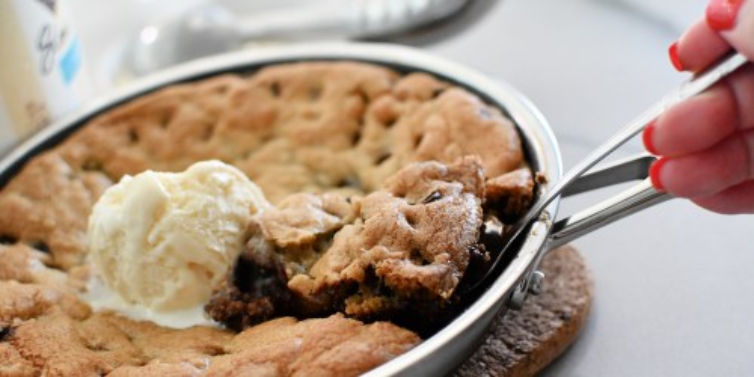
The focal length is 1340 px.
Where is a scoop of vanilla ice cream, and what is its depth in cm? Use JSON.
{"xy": [172, 234], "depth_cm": 40.6}
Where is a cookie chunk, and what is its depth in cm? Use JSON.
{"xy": [361, 251], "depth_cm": 37.7}
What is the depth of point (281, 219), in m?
0.403
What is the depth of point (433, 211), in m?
0.379
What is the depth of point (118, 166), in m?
0.477
